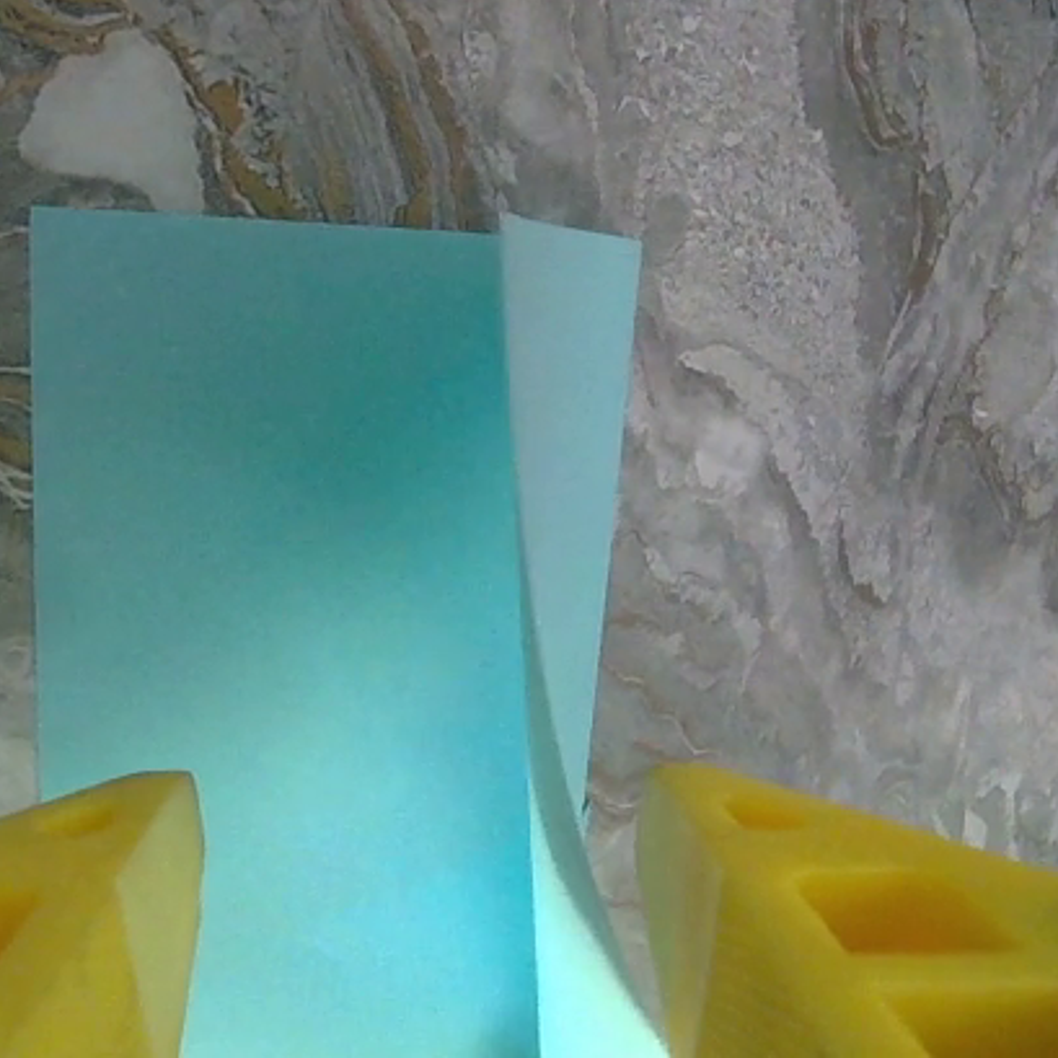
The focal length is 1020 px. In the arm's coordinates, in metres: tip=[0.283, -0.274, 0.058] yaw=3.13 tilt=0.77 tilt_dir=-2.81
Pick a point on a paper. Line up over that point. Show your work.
Paper: at (285, 572)
Spot straight below the gripper: (179, 674)
Gap right in the image ≈ 0.016 m
Gap up in the image ≈ 0.010 m
Image right, in the arm's axes = (cos(yaw), sin(yaw)) = (cos(3.13), sin(3.13)) = (-1.000, 0.012)
Image up, in the arm's axes = (-sin(yaw), cos(yaw)) = (-0.012, -1.000)
Move = gap right · image right + gap up · image up = 0.016 · (-1.000, 0.012) + 0.010 · (-0.012, -1.000) = (-0.016, -0.010) m
Target = tip + move = (0.283, -0.274) + (-0.016, -0.010) = (0.267, -0.284) m
Length of the move = √((-0.016)² + (-0.010)²) = 0.019 m
Lined up before the move (within 0.02 m)? 0.019 < 0.02, so yes
